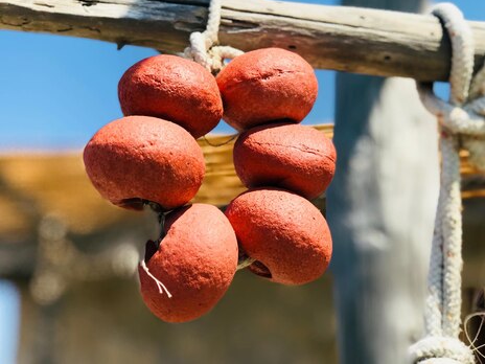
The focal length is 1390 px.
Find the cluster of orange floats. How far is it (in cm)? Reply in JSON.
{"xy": [180, 172], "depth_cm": 86.4}
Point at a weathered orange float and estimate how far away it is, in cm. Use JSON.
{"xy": [144, 162], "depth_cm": 85.3}
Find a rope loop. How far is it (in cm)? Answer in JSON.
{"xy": [475, 93], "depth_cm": 115.8}
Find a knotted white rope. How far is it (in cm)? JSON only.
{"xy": [209, 37], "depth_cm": 101.6}
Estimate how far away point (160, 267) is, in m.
0.842
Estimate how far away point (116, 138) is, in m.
0.858
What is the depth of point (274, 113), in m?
0.935
